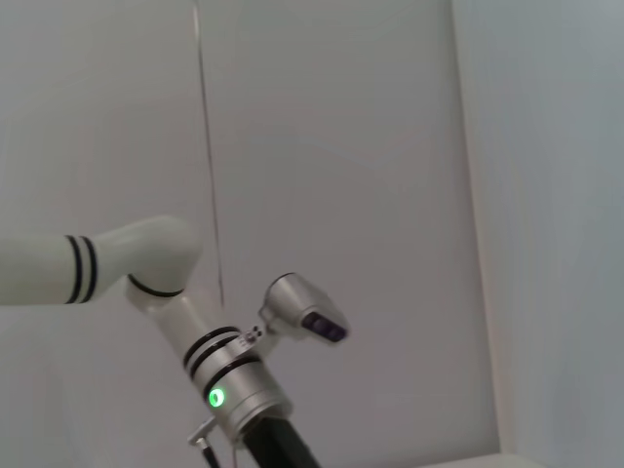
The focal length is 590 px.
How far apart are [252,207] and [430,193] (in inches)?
10.09

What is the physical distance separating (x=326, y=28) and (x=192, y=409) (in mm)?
523

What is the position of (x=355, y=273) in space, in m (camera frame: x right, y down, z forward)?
(0.050, 0.052, 0.800)

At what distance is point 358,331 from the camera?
79.8 centimetres

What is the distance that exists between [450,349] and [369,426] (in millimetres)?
158

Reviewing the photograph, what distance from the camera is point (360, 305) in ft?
2.626

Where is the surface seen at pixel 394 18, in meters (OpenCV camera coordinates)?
(0.105, -0.303, 0.826)

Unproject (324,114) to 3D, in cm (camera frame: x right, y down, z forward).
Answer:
(0.8, -16.3, 79.3)

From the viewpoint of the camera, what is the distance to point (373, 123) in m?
0.813

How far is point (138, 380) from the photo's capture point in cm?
71.3

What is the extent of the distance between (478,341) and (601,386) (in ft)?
0.627

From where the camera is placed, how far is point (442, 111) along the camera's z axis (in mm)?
842

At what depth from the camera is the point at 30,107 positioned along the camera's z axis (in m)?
0.696

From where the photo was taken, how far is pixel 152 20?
2.415 ft

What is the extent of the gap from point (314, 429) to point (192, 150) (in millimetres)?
392

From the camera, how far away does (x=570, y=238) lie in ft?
2.316

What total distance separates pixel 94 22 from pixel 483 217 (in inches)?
22.41

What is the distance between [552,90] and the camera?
2.331 feet
